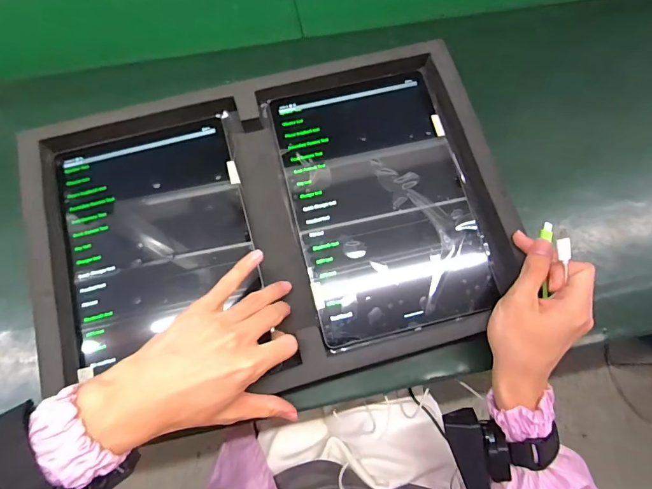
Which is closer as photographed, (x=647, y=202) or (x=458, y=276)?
(x=458, y=276)

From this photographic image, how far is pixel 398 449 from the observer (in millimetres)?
432

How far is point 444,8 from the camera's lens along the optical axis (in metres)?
0.47

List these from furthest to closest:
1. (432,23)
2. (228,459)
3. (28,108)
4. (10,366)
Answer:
(228,459) > (432,23) > (28,108) > (10,366)

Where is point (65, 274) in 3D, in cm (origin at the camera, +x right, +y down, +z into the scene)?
(-22.9, 2.7, 34.8)

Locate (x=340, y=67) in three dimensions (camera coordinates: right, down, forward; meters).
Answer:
(0.015, -0.183, 0.408)

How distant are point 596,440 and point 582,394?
0.14 meters

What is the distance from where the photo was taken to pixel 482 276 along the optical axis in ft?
1.20

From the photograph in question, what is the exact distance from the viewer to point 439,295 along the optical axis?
0.36 m

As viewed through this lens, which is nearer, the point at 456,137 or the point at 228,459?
the point at 456,137

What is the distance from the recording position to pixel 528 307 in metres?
0.31

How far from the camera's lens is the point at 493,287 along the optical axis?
36.3 cm

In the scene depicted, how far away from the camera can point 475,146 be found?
387mm

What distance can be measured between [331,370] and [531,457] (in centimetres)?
17.9

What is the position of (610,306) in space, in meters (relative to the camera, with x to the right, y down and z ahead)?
(0.272, 0.059, 0.378)

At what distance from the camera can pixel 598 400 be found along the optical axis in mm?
1055

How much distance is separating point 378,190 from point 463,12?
262 mm

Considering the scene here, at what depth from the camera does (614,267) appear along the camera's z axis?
384mm

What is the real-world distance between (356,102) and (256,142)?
11.2 cm

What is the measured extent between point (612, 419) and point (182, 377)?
1252 mm

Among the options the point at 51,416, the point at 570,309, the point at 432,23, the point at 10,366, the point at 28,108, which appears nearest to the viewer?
the point at 51,416

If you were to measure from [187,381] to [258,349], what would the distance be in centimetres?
5.3

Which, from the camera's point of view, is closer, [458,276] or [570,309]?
[570,309]
